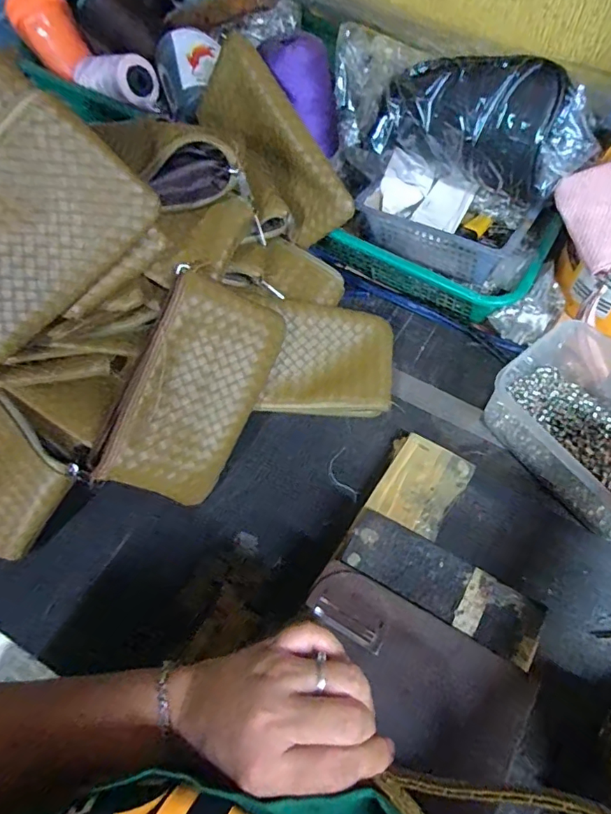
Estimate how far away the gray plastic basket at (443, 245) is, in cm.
53.1
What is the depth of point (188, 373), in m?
0.428
